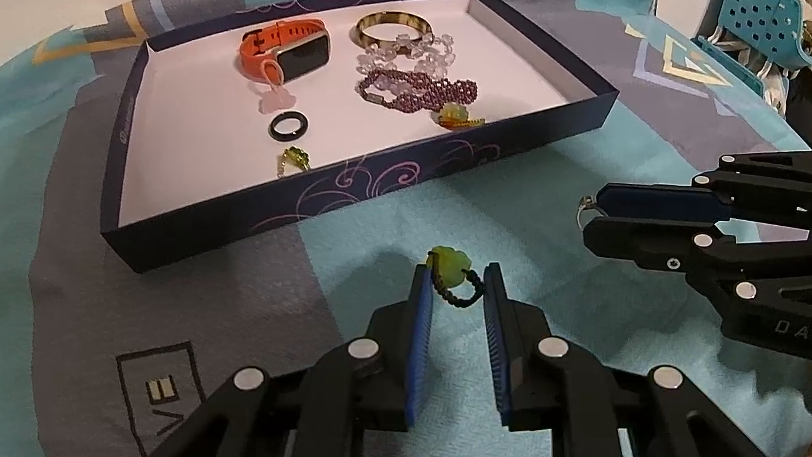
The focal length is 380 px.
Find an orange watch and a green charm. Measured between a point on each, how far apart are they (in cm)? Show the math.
Orange watch: pixel (279, 53), depth ≈ 20.6 cm
Green charm: pixel (450, 267), depth ≈ 12.5 cm
Gap across the image ≈ 15.1 cm
Depth gap = 20.6 − 12.5 = 8.1 cm
Total distance = √(gap across the image² + depth gap²) = √(15.1² + 8.1²) = 17.1 cm
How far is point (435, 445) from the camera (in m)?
0.11
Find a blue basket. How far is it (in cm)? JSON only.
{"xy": [761, 17], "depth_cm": 57.1}
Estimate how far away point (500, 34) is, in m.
0.31
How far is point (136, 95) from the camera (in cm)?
17.2
